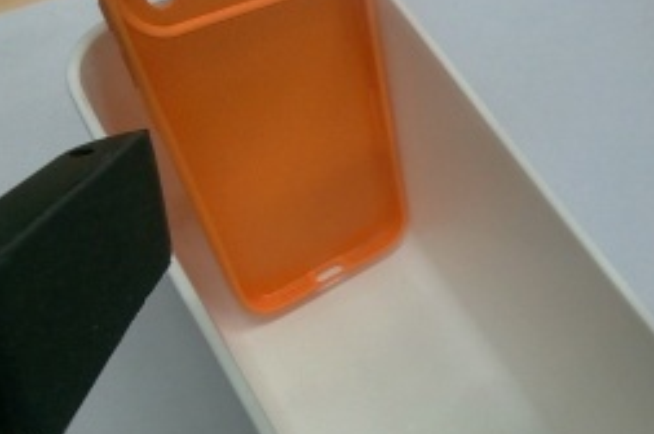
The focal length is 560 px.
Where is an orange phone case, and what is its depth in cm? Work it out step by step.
Position in the image: (252, 96)
Endpoints: (148, 112), (374, 16)
Size in the image = √((374 − 148)² + (112 − 16)²) = 246 px
Physical size ≈ 7.5 cm
Distance = focal length × physical size / size in the image = 560 × 7.5 / 246 = 17.1 cm
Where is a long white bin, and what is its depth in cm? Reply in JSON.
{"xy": [572, 319], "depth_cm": 16.8}
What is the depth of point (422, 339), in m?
0.222
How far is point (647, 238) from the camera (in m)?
0.263
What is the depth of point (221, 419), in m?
0.199
